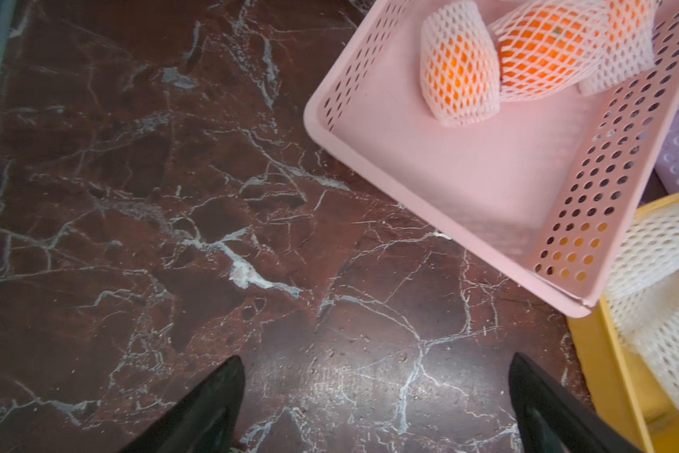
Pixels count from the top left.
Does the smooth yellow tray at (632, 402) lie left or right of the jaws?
right
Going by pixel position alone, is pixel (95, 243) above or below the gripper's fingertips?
above
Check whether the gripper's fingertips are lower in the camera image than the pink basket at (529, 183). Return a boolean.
true
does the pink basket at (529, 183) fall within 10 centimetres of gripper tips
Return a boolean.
false
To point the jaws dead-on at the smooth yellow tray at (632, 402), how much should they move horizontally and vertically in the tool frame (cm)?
right 21.4 centimetres / down 14.3 centimetres
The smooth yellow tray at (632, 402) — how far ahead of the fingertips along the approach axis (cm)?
around 6.9 centimetres
